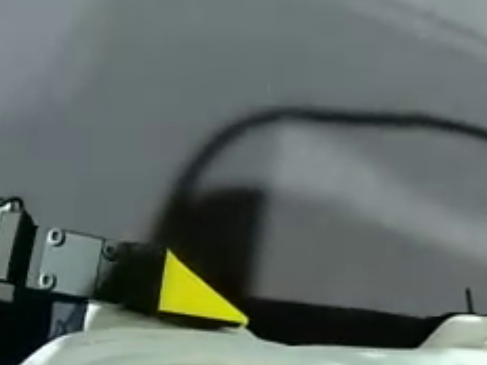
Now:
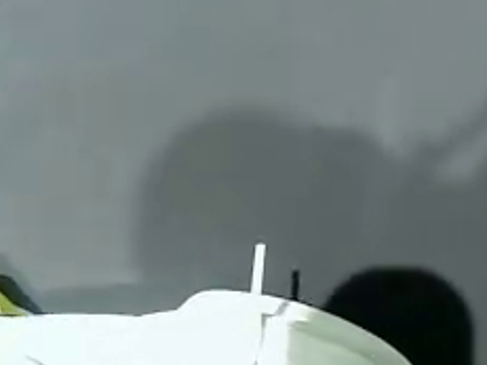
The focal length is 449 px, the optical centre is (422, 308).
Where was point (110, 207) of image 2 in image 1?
[354, 215]
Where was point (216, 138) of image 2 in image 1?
[461, 178]
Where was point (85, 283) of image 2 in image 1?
[316, 292]
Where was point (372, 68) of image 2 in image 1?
out of view
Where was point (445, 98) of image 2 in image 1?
out of view
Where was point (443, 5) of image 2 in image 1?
out of view
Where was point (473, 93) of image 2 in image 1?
out of view
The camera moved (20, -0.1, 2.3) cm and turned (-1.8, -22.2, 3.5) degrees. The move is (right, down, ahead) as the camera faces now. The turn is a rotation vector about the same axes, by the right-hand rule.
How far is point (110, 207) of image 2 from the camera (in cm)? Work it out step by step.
Same point in image 1: (354, 215)
Lens distortion: too large to triangulate
Estimated depth ≈ 17.9 cm
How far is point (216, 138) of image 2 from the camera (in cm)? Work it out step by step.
Same point in image 1: (461, 178)
Lens distortion: too large to triangulate
Estimated depth ≈ 18.4 cm
